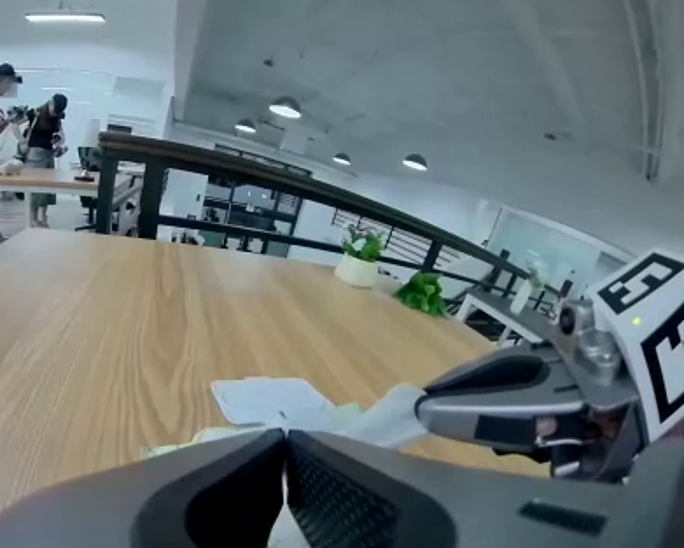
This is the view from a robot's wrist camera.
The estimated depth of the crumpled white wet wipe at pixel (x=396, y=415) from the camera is 0.18 m.
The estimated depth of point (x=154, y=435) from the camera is 0.15 m.
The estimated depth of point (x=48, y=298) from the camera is 0.22 m.
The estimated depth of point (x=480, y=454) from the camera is 0.28 m.
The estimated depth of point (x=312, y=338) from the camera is 0.41 m.
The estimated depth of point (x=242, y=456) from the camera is 0.07 m.
